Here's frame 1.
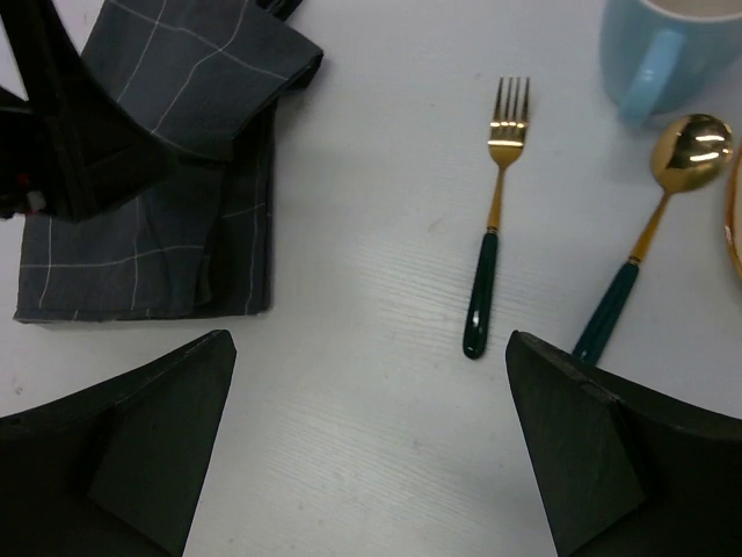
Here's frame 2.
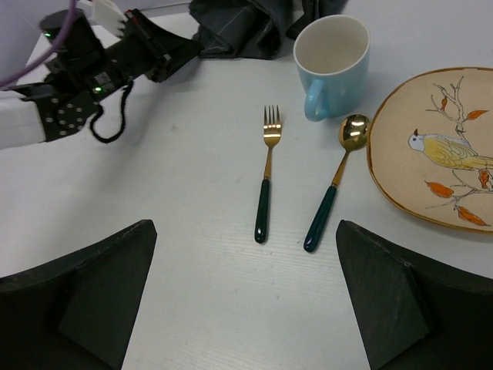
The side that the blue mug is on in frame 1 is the right.
